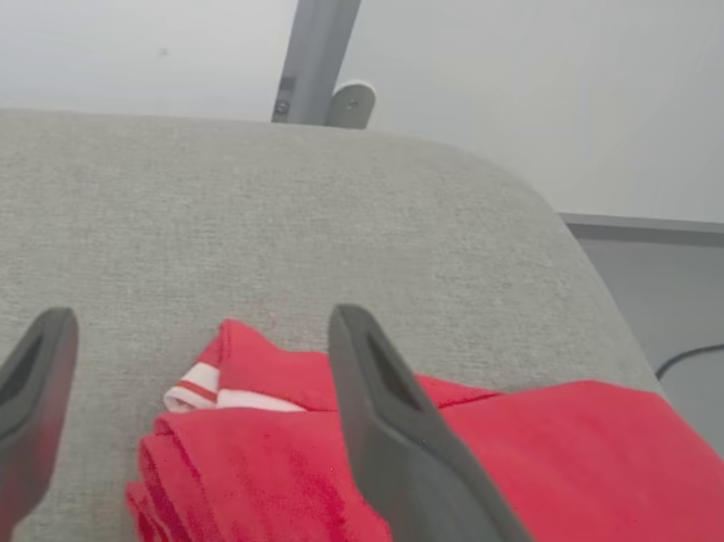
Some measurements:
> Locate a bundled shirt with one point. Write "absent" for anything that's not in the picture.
(581, 494)
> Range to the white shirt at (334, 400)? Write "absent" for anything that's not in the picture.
absent
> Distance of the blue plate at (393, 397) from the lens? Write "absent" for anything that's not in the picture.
absent
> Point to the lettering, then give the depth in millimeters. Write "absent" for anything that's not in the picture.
absent
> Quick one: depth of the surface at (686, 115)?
I'd say 891 millimetres.
